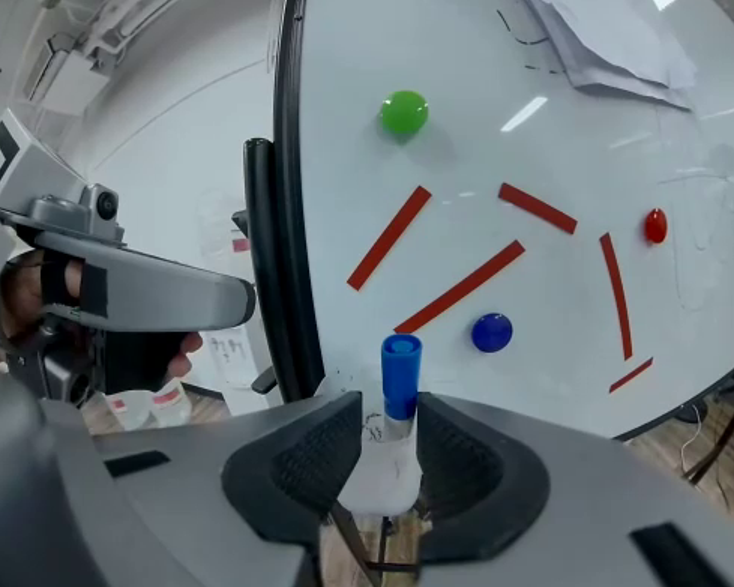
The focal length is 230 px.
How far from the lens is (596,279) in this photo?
0.122 meters

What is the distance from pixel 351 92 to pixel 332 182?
0.213 feet

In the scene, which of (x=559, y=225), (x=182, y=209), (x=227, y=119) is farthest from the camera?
(x=182, y=209)

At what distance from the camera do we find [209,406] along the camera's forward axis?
63.59 inches

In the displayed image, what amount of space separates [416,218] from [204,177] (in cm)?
153.5

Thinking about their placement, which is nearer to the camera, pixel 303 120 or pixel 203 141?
pixel 303 120

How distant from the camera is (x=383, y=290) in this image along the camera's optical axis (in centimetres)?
15.3

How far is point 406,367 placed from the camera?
0.325 feet

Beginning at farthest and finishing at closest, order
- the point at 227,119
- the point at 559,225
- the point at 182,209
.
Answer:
the point at 182,209 > the point at 227,119 > the point at 559,225

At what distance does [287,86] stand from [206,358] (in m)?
1.891

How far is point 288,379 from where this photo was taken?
0.175m

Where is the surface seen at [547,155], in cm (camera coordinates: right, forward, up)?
(11.9, 10.8, 9.2)

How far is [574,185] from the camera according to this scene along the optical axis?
0.109 meters

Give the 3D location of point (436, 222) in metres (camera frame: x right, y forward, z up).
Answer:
(0.044, 0.135, 0.045)

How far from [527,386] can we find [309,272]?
194 millimetres

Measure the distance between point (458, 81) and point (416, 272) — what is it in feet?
0.439

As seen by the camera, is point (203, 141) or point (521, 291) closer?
point (521, 291)

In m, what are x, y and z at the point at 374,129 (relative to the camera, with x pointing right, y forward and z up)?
(0.003, 0.125, 0.105)

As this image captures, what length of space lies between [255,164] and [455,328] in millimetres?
178

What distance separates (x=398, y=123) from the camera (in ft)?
0.374

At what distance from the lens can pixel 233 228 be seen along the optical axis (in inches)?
37.52

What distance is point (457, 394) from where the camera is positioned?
0.540 ft

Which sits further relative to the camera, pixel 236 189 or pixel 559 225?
pixel 236 189
